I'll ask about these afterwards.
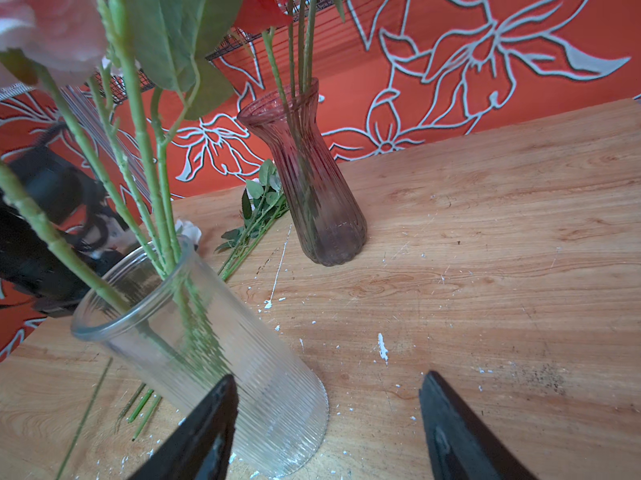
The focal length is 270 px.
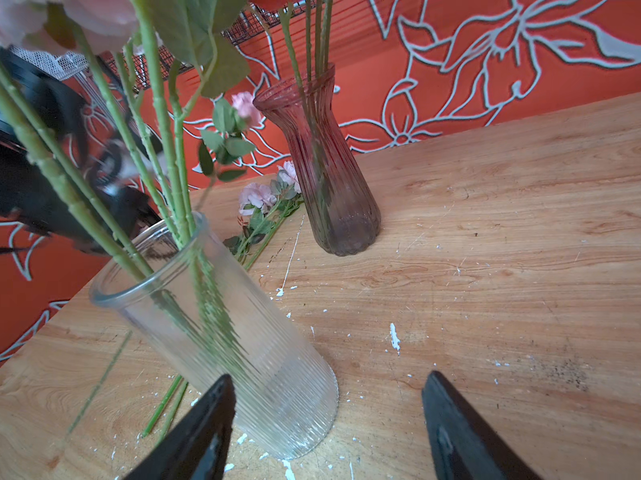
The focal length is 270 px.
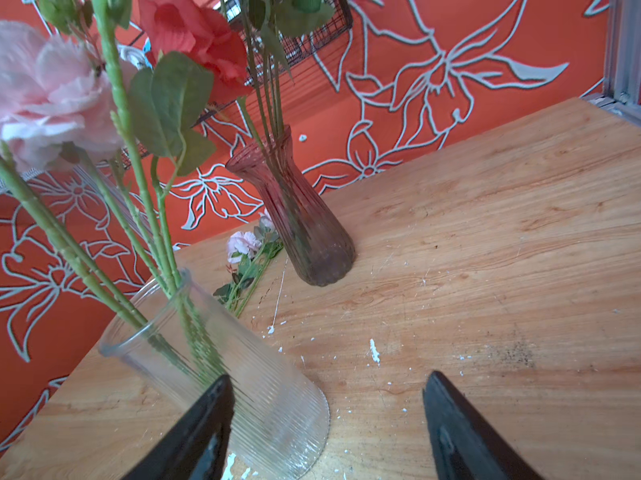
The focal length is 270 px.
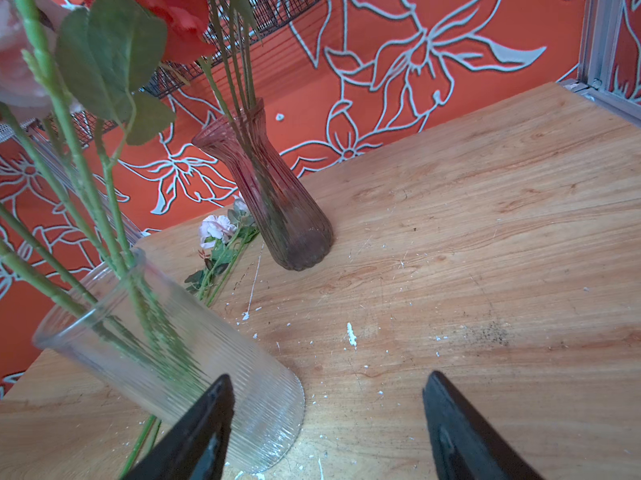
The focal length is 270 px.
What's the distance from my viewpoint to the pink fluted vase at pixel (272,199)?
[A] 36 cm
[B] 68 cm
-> A
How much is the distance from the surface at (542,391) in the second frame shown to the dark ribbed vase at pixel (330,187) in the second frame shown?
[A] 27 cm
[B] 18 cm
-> A
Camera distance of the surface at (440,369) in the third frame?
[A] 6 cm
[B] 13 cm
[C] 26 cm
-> C
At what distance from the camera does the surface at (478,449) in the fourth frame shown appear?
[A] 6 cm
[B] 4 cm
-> A
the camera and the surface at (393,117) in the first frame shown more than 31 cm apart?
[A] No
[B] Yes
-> B
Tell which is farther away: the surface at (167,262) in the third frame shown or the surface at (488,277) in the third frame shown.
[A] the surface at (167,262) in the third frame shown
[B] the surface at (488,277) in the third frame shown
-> B
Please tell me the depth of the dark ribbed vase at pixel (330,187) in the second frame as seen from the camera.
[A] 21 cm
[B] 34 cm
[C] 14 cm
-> B
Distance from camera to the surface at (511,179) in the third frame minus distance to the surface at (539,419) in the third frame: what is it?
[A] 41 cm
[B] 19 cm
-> B
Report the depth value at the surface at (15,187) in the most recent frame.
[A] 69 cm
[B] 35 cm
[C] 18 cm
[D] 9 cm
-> A
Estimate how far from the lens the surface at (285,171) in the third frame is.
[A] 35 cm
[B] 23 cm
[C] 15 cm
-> A
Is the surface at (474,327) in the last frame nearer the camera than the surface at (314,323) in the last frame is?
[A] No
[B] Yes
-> B
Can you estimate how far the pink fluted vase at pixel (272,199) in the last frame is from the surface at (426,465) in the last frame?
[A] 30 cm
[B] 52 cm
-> A
